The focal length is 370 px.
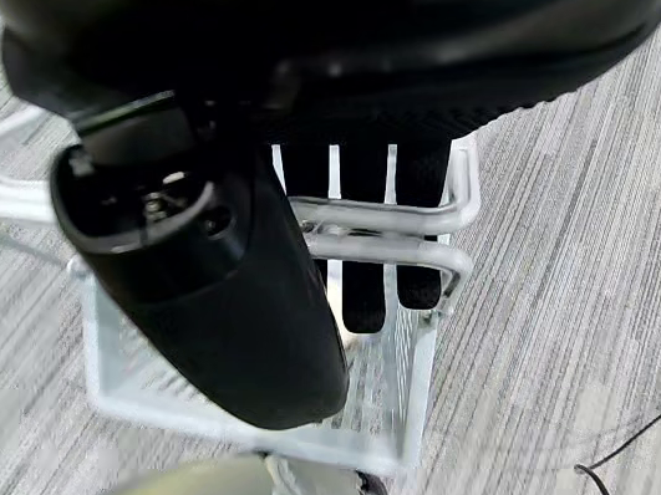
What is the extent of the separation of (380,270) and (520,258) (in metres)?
0.668

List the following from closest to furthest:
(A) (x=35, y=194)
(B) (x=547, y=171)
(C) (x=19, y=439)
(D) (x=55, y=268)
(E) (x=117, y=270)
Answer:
(E) (x=117, y=270), (A) (x=35, y=194), (C) (x=19, y=439), (D) (x=55, y=268), (B) (x=547, y=171)

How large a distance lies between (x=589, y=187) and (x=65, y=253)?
100.0 centimetres

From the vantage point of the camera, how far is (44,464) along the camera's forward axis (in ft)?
1.870

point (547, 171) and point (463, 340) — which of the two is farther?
point (547, 171)

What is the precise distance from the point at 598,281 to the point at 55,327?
961mm

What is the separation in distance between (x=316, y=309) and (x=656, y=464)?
813 millimetres

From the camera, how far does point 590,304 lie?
0.670 meters

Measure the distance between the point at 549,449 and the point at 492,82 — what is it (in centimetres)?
71.9

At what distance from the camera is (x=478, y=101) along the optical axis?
2.36 inches

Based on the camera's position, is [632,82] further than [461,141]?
Yes

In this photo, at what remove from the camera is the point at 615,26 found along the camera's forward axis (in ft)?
0.174

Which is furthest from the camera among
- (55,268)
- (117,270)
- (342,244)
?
(55,268)

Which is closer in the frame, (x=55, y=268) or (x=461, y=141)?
(x=461, y=141)

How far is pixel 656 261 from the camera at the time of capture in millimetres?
702

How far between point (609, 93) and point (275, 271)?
1.041 m

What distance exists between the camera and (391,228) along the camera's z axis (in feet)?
0.346

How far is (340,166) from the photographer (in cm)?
11.1

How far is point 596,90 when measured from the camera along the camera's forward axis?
32.67 inches

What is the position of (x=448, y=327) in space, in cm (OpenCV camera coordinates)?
(20.8, 14.1, 65.0)

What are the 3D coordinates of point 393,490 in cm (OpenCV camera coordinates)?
(9.9, 37.6, 56.6)

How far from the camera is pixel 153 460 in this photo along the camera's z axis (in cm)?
57.5

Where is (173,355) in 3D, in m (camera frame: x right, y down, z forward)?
(-0.028, 0.020, 0.068)
